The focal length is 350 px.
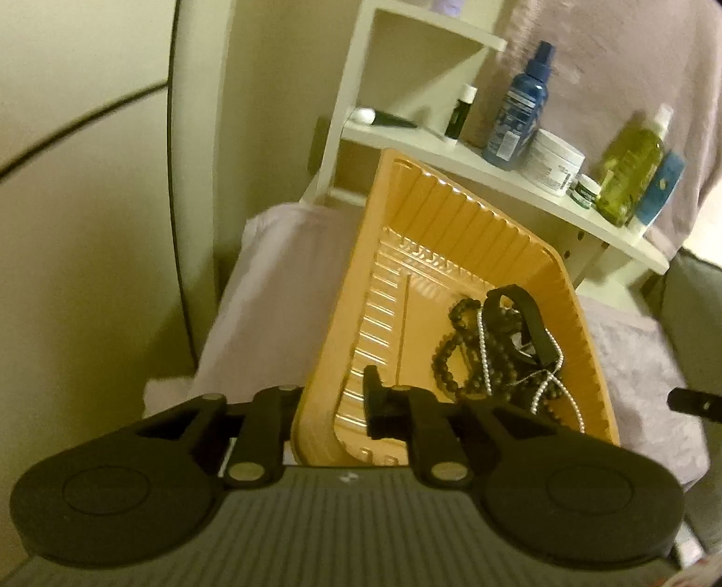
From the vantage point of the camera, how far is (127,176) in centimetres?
29.7

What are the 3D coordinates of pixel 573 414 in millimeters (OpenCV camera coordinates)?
(154, 88, 203)

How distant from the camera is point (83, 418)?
306 mm

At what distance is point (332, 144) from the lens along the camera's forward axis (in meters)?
0.300

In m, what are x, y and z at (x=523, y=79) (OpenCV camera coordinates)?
(0.162, -0.209, 0.263)

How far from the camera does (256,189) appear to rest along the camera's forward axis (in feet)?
1.497

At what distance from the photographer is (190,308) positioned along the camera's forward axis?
0.579 meters

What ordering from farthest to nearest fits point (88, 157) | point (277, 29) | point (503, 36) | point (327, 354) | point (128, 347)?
1. point (128, 347)
2. point (277, 29)
3. point (503, 36)
4. point (88, 157)
5. point (327, 354)

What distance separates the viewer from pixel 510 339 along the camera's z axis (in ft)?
0.788

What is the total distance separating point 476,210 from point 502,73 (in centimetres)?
16.9

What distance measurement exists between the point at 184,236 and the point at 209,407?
18.05 inches

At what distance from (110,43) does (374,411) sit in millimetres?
347

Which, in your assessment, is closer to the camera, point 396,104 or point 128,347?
point 396,104

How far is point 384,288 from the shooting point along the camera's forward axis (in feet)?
0.876

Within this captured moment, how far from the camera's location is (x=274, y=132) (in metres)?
0.395

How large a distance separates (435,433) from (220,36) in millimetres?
400

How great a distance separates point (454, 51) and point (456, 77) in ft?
0.101

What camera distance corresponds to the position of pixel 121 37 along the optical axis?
0.187 meters

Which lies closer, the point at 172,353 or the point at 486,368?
the point at 486,368

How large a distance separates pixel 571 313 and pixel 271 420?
260 millimetres

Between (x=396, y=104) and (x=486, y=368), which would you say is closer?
(x=486, y=368)

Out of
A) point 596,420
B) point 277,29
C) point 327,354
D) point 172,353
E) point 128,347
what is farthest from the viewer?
point 172,353

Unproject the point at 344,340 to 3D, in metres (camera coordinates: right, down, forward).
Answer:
(-0.006, 0.018, 0.129)
